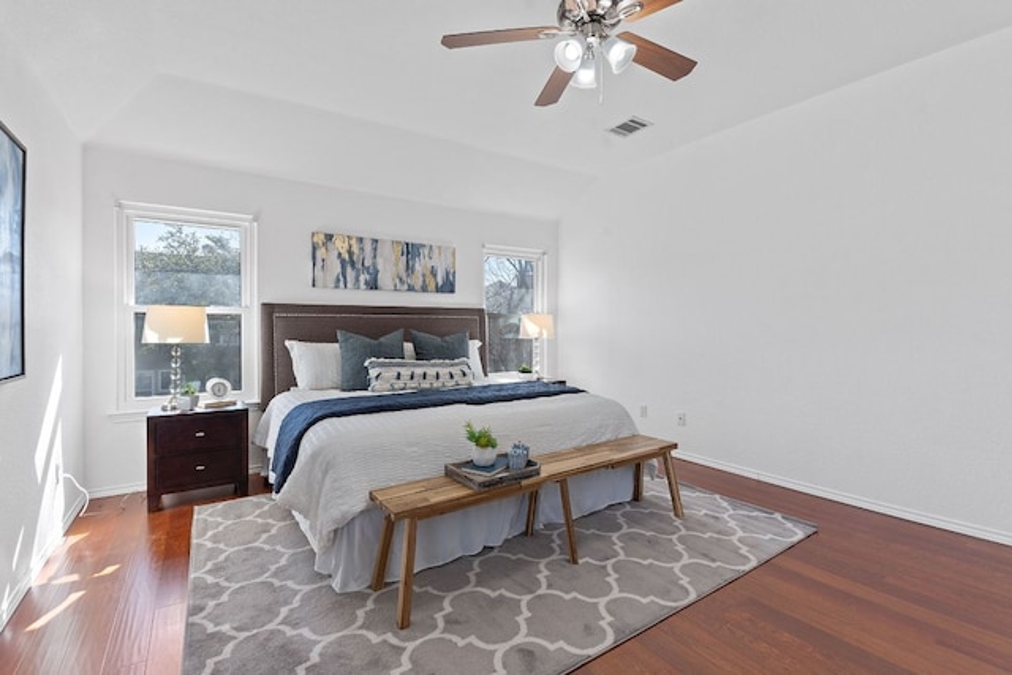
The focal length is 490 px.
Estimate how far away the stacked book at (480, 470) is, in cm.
231.8
